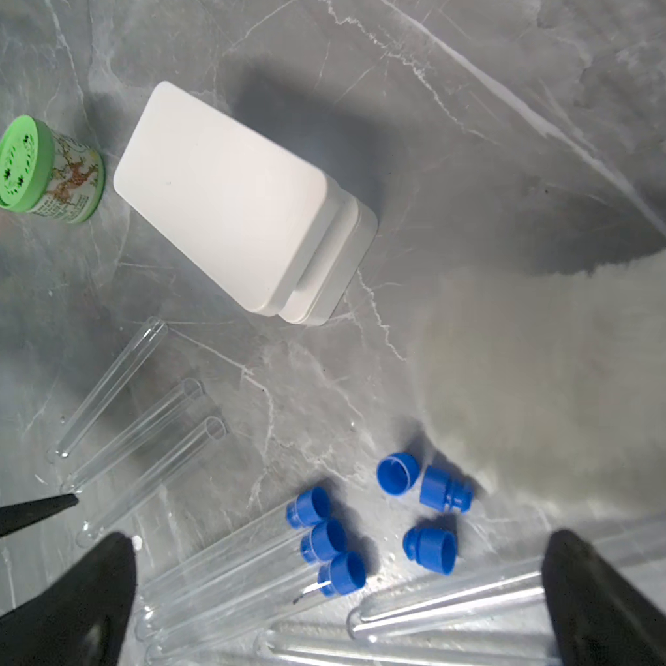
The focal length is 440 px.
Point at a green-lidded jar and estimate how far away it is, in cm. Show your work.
Pixel: (47, 171)
Endpoints: (30, 213), (66, 136)
Size in the image = √((66 - 30)² + (213 - 136)²) = 85 px
True size ≈ 6.1 cm
Distance from the camera = focal length × true size / size in the image = 440 × 6.1 / 85 = 31.6 cm
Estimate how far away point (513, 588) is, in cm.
17.6
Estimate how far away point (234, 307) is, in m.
0.270
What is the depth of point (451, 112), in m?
0.215
